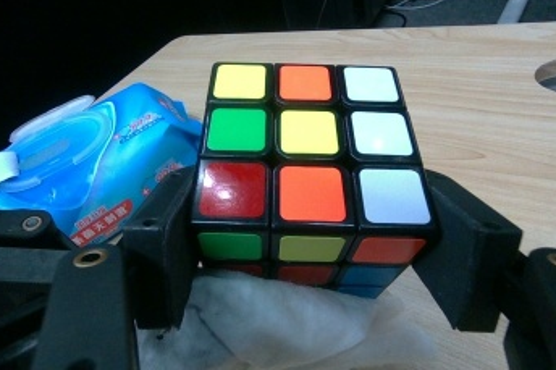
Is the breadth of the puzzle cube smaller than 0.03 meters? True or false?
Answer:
False
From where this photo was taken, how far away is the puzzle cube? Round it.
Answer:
0.08 meters from the camera.
